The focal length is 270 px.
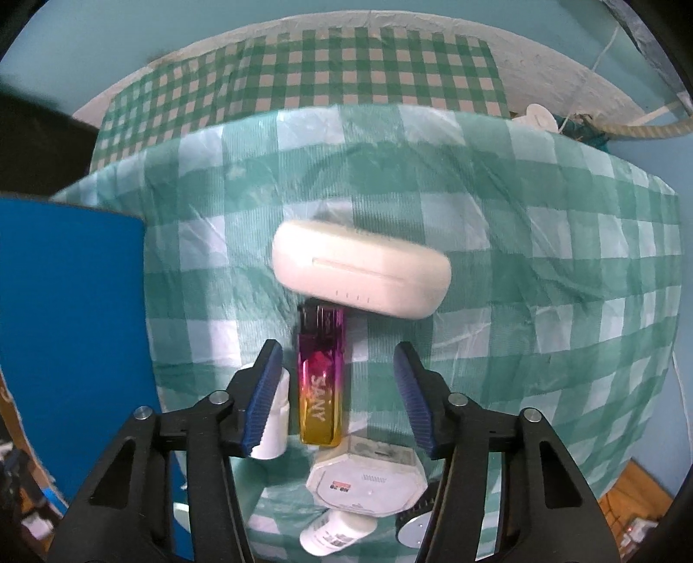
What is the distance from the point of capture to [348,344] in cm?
13.2

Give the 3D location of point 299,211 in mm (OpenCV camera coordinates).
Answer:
(-18, -35, 130)

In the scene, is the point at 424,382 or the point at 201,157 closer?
the point at 424,382

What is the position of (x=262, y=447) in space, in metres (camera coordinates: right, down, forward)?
(-0.037, 0.084, 0.112)

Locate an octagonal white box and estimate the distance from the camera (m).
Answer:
[368, 479], 0.114 m

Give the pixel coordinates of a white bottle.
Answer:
(275, 416)

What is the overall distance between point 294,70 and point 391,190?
52.9cm

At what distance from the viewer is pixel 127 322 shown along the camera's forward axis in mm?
126

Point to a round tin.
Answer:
[412,526]

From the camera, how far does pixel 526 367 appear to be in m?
0.121

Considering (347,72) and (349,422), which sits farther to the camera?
(347,72)

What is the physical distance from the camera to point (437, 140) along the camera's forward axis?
0.390ft

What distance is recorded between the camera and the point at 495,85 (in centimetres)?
38.6

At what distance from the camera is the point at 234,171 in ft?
0.432

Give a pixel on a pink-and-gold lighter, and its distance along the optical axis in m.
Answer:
(322,381), 0.124 m

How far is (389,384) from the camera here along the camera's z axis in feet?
0.429

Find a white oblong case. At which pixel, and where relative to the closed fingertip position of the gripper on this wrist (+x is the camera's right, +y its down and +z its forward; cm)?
(362,275), offset (0.8, -3.8, -3.6)

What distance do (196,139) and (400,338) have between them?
16.6 cm

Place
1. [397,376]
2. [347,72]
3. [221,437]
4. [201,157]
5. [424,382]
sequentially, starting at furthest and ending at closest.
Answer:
[347,72], [201,157], [397,376], [424,382], [221,437]

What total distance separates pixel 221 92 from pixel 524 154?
616mm

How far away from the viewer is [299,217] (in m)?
0.130

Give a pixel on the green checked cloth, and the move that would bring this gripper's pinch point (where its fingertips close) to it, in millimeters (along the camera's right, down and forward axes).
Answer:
(542, 269), offset (114, -43, -12)

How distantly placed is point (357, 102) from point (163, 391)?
1.801ft
